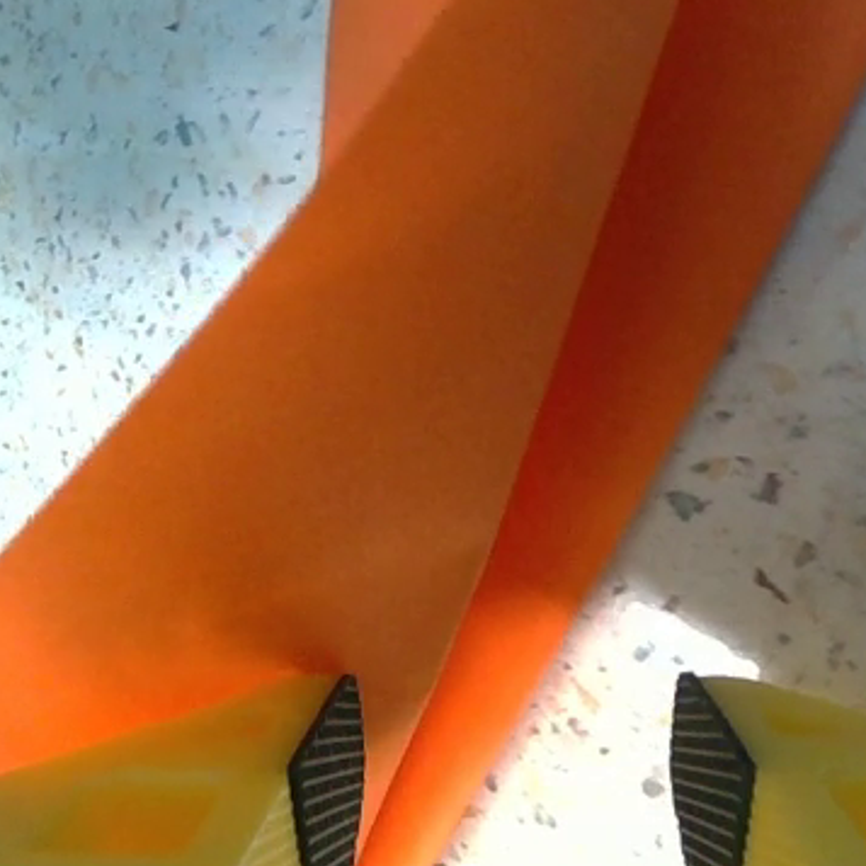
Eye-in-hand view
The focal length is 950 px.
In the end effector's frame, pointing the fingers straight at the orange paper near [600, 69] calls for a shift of 7mm to the right and 59mm up.
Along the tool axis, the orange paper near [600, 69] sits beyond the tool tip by 21mm.
